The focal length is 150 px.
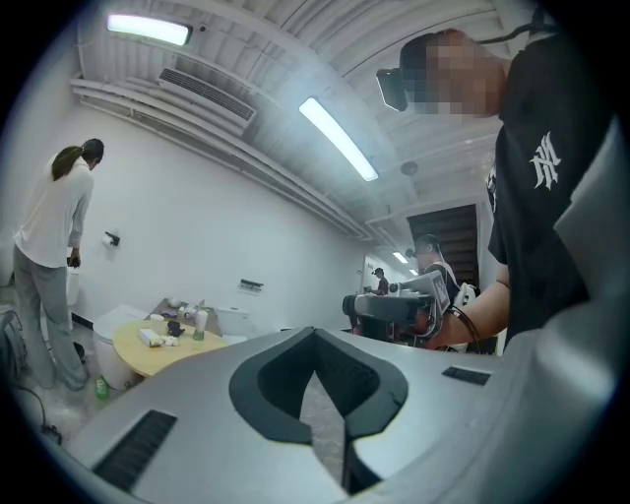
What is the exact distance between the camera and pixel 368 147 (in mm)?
1441

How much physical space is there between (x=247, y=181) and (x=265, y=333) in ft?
7.024

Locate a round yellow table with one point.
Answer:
(138, 357)

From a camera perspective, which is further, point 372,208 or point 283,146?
point 372,208

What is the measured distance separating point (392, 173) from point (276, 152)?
164.0 centimetres

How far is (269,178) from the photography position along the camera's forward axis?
199.8 centimetres

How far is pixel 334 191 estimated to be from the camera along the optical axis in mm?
2400

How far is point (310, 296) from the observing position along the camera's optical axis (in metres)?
2.452

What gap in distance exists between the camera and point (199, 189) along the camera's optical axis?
4.741 ft

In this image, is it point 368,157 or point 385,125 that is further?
point 368,157

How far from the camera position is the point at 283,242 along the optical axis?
2186mm

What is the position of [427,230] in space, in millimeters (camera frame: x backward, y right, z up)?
(-2501, 2271, 437)

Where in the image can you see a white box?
(151, 336)

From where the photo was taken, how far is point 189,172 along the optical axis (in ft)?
4.441

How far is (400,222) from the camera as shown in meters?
2.618

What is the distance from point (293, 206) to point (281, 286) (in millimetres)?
1295

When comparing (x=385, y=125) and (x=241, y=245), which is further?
(x=241, y=245)

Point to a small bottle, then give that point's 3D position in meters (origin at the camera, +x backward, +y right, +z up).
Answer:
(199, 323), at (-0.600, -0.576, -0.358)

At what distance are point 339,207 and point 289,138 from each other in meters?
1.399

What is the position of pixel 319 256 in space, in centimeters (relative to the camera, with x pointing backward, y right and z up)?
(-264.0, 11.1, -6.6)
